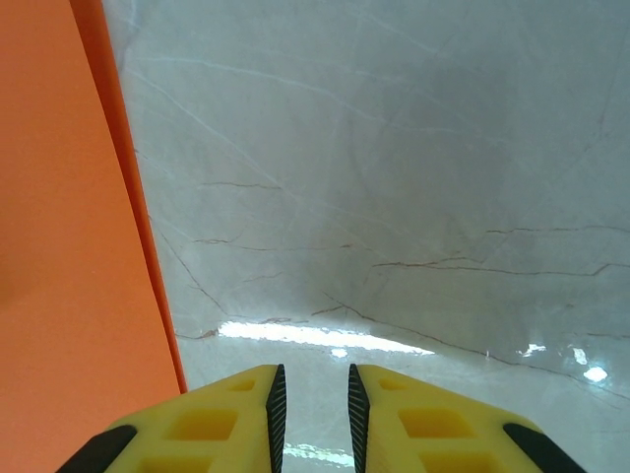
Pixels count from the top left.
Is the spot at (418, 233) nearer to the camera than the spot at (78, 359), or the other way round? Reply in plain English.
Going with the spot at (418, 233).

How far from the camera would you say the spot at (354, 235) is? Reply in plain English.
Looks like 9.9 cm.

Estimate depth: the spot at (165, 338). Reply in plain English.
13.0 cm, roughly.

